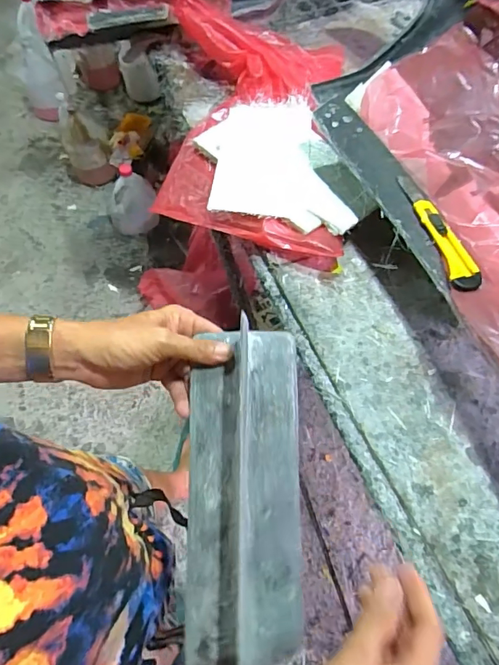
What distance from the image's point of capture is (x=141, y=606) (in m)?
0.393

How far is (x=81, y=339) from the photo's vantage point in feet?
1.206

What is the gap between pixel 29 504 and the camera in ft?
0.969

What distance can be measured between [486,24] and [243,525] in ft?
2.503

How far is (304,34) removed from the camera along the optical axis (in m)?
1.022

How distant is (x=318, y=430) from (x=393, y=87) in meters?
0.935

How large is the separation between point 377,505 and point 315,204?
1.462 ft

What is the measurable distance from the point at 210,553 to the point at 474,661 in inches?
14.27

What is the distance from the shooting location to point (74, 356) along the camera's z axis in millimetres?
372

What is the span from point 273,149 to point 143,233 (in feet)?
3.046

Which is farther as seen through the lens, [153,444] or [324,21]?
[153,444]

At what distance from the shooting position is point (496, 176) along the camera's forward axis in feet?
2.138

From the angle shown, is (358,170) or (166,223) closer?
(358,170)

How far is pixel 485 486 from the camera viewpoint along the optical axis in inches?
23.23

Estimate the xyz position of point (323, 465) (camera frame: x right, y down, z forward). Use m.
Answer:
(0.211, 0.379, 1.327)

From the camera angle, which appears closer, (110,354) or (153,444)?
(110,354)

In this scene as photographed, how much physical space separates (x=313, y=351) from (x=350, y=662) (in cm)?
42.9

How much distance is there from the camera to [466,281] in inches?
22.62

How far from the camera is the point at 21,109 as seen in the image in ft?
6.131

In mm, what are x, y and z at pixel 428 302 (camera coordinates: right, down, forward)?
(275, -46, 719)

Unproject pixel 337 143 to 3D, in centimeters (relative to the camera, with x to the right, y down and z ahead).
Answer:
(13.1, -28.2, 69.5)

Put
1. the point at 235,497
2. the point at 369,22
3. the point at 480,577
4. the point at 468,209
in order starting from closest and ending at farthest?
the point at 235,497 < the point at 480,577 < the point at 468,209 < the point at 369,22

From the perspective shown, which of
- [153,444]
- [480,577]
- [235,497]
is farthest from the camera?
[153,444]
